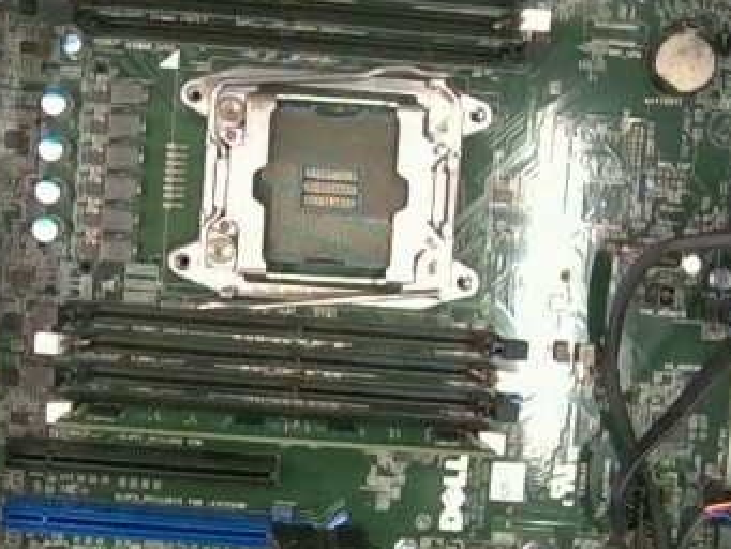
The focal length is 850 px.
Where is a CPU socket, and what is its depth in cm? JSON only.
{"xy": [333, 168], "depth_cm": 28.0}
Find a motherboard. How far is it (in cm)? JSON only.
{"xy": [266, 189], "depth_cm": 28.0}
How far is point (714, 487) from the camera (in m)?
0.280
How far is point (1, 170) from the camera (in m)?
0.282
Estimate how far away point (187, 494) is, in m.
0.286
